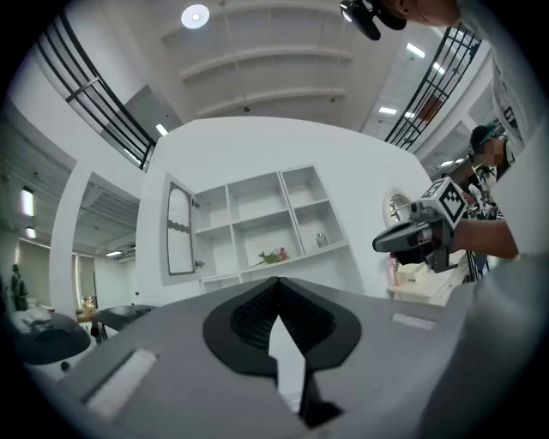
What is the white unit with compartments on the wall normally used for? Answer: It is normally used for storing or displaying things.
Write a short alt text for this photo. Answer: A fisheye view from a gripper shows an open white wall cabinet in a bright, high-ceilinged room with a person's arm at the right.
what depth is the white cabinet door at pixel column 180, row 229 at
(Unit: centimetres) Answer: The picture puts the white cabinet door at pixel column 180, row 229 at a depth of 66.9 cm.
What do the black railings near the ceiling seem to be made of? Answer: Painted metal
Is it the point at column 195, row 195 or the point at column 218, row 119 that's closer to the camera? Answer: Between the point at column 195, row 195 and the point at column 218, row 119, the one closer to the camera is the point at column 195, row 195.
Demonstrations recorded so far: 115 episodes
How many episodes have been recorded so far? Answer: So far, 115 episodes have been recorded.
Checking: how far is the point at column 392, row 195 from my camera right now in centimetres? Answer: The distance between the lens and the point at column 392, row 195 is 105.7 cm.
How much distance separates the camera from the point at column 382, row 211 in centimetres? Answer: Measured from the camera, the point at column 382, row 211 is 105.9 cm away.
